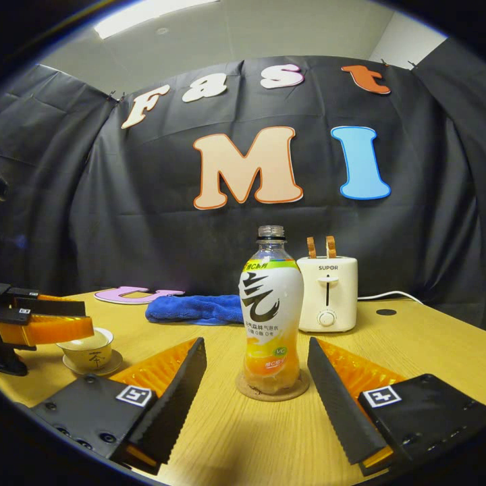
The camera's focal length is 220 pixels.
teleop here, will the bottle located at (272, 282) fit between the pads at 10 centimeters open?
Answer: Yes.
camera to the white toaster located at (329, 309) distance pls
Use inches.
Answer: Somewhere near 16.5 inches.
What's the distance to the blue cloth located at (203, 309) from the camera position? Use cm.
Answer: About 49.6 centimeters from the camera.
